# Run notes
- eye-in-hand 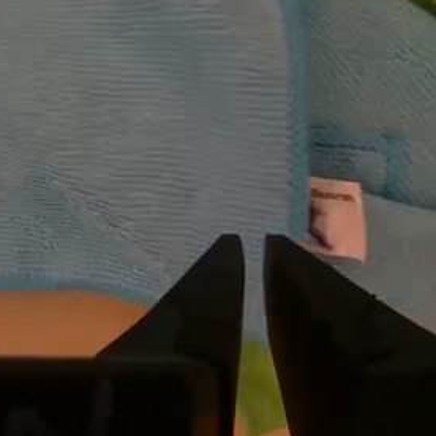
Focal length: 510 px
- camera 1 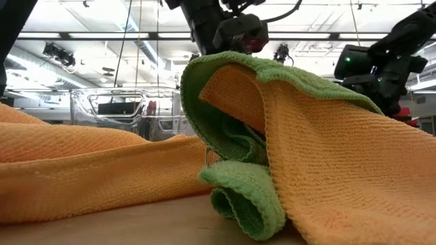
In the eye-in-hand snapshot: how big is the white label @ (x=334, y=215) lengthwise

roughly 20 millimeters

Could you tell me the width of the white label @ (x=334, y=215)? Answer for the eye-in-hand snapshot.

roughly 14 millimeters

